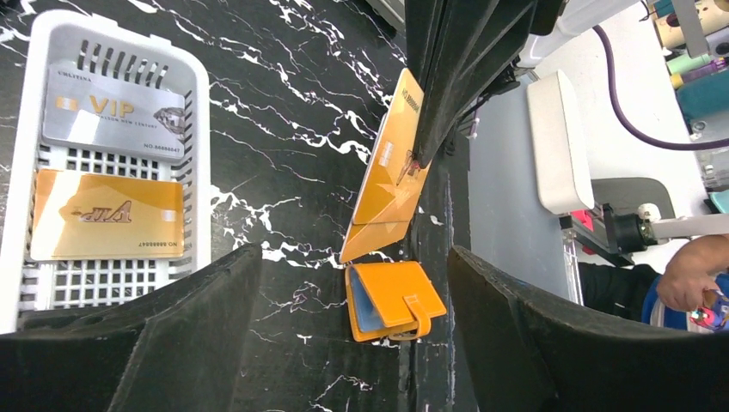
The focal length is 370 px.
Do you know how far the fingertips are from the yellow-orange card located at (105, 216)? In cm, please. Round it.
19 centimetres

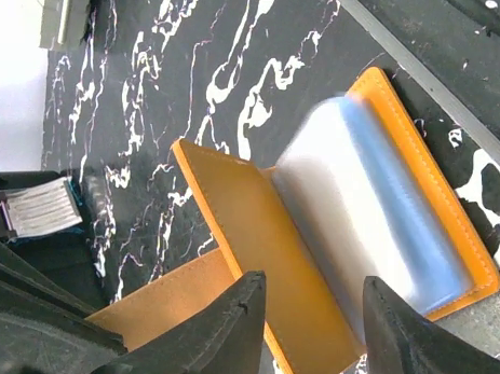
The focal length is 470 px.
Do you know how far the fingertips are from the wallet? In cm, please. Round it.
3 centimetres

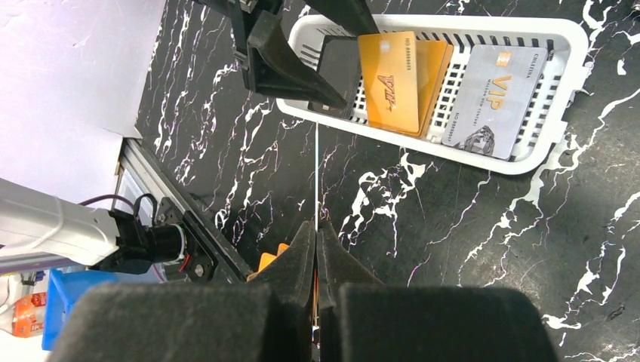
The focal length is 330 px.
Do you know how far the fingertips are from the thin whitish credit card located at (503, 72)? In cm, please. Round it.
21 centimetres

